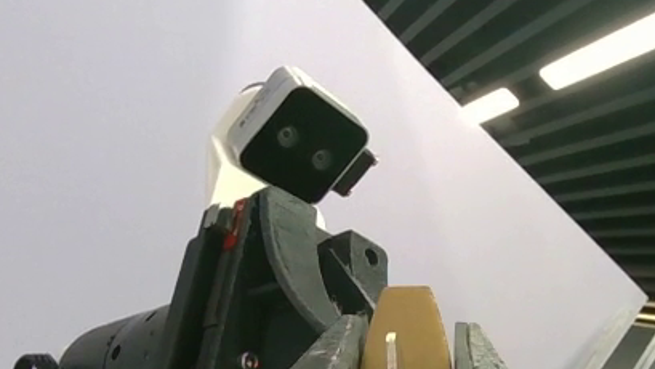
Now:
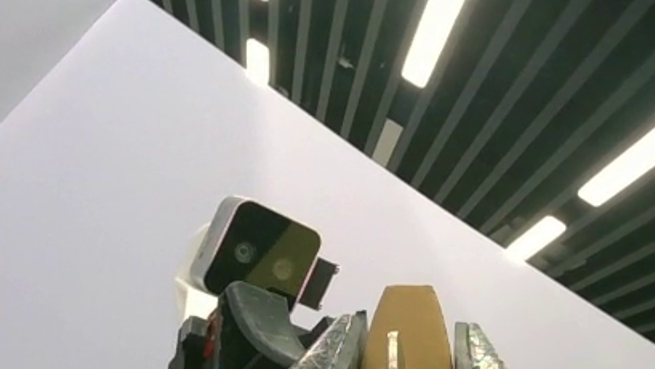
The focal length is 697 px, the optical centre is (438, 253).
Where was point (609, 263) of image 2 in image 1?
[551, 148]
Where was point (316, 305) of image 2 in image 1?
[346, 192]
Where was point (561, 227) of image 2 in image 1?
[514, 101]
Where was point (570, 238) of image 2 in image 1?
[521, 115]
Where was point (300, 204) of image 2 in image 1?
[278, 33]
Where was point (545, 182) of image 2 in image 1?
[509, 53]
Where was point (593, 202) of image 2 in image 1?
[552, 85]
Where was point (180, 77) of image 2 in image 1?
out of view
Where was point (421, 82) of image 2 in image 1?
out of view
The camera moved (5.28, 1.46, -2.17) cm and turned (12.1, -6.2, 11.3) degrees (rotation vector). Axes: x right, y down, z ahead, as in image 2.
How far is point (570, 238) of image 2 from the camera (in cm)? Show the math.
Match in image 1: (521, 115)
Lens distortion: small
Without the rotation = (521, 115) rotated by (-12.1, 6.2, -11.3) degrees = (582, 241)
Disparity in x = 582 − 570 = 12 px
Pixels from centre = 582 − 438 = 144 px
Depth = (focal length × move right − pixels from centre × move ahead) / disparity = (697 × 5.28 − 144 × (-2.17)) / 12 = (3680.16 − (-312.48)) / 12 = 3992.64 / 12 = 332.7 cm
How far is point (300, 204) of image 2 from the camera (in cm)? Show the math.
Match in image 1: (278, 33)
Lens distortion: small
Without the rotation = (278, 33) rotated by (-12.1, 6.2, -11.3) degrees = (337, 215)
Disparity in x = 337 − 300 = 37 px
Pixels from centre = 337 − 438 = -101 px
Depth = (focal length × move right − pixels from centre × move ahead) / disparity = (697 × 5.28 − (-101) × (-2.17)) / 37 = (3680.16 − 219.17) / 37 = 3460.99 / 37 = 93.5 cm
